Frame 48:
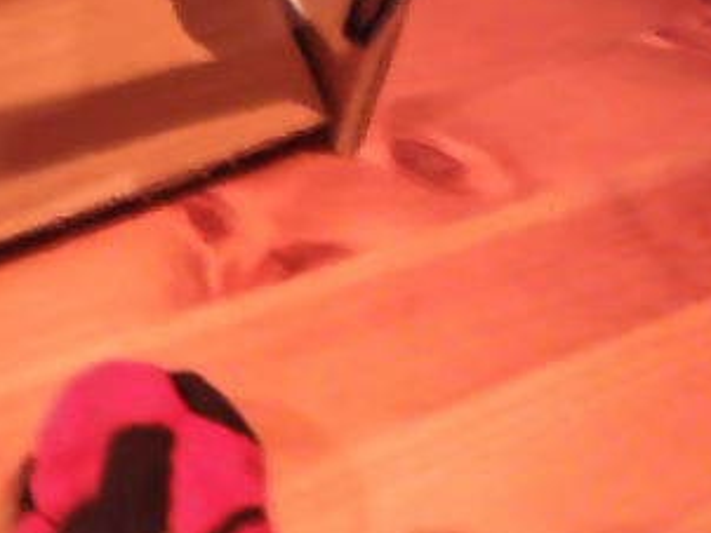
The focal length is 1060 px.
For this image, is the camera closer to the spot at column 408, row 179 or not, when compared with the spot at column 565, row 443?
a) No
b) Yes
a
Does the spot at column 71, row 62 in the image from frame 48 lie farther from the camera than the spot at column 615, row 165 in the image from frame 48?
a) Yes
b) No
b
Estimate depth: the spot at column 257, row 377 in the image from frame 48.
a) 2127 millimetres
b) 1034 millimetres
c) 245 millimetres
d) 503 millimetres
c
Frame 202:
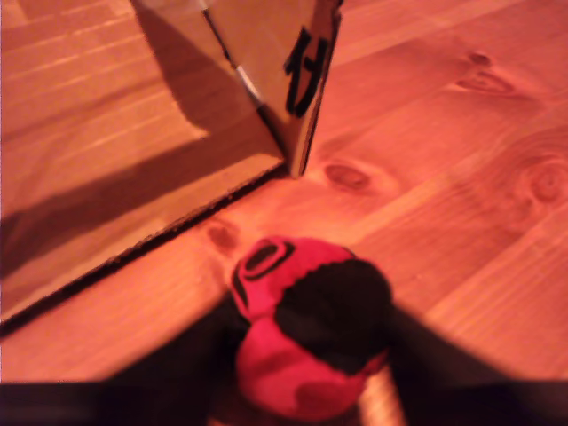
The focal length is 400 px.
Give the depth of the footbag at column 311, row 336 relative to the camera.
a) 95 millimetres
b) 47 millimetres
a
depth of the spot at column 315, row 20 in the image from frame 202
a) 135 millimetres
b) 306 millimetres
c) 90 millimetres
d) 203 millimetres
a
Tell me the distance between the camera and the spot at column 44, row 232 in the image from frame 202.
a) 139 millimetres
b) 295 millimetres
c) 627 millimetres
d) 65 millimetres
a
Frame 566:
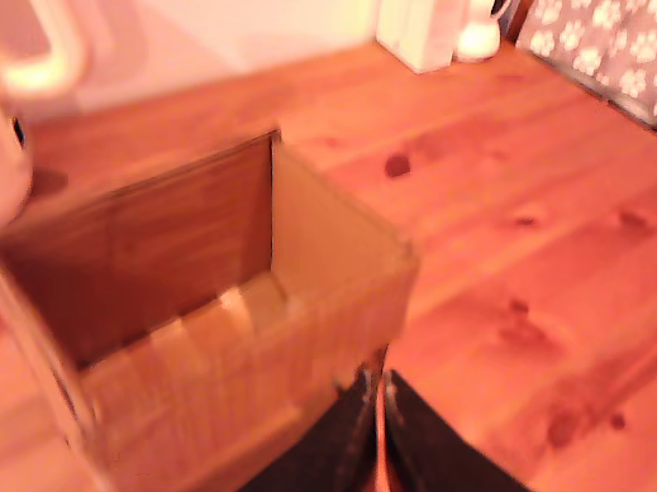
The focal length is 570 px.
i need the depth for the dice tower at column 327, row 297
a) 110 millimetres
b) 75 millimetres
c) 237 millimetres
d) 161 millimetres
c
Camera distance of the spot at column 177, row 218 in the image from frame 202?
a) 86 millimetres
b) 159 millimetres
b
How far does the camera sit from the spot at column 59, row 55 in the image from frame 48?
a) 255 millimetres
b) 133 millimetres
a
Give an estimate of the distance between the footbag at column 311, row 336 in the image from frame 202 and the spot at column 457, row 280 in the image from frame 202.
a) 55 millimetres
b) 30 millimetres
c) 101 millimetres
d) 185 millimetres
c
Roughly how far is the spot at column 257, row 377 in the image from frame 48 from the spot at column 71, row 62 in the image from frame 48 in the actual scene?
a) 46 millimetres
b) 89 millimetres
b
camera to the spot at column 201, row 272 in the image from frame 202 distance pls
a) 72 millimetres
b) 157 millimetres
b
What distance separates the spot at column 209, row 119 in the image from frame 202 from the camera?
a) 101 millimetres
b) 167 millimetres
b
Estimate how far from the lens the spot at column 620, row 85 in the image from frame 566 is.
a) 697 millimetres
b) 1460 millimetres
a
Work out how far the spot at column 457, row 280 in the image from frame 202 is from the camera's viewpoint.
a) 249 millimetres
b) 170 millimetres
b
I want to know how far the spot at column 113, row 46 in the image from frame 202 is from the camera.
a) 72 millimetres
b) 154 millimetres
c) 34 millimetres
b
